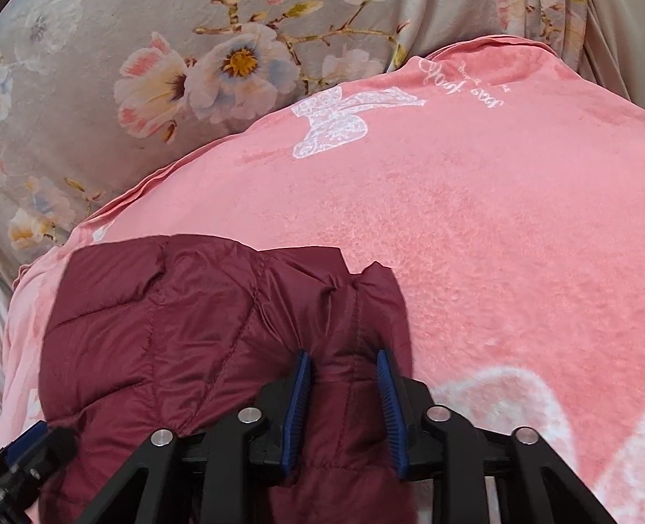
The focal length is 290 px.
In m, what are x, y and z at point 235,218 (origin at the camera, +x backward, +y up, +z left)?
(-0.321, 0.050, 0.098)

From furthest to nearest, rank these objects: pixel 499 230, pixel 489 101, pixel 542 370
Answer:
1. pixel 489 101
2. pixel 499 230
3. pixel 542 370

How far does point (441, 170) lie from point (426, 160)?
0.026 m

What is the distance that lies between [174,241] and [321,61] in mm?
538

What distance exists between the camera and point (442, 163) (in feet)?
0.809

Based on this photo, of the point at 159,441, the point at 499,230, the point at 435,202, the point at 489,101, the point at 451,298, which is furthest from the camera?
the point at 489,101

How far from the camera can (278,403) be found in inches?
3.22

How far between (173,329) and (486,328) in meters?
0.144

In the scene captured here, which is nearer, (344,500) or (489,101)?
(344,500)

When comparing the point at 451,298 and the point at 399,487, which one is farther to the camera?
the point at 451,298

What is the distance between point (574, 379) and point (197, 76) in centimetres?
63.9

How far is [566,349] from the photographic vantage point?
9.5cm

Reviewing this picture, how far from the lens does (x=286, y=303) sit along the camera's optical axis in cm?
13.0

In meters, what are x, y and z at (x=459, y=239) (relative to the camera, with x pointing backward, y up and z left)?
(-0.172, 0.016, -0.086)

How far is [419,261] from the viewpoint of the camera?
0.172 metres

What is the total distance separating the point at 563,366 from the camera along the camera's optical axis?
0.091 m

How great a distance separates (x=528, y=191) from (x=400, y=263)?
0.396ft

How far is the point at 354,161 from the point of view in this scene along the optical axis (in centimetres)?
30.8

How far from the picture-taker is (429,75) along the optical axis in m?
0.468

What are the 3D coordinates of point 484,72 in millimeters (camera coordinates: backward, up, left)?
(-428, 381, -303)

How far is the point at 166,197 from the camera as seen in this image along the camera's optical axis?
0.481 metres

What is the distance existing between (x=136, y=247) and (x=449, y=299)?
18.3 centimetres
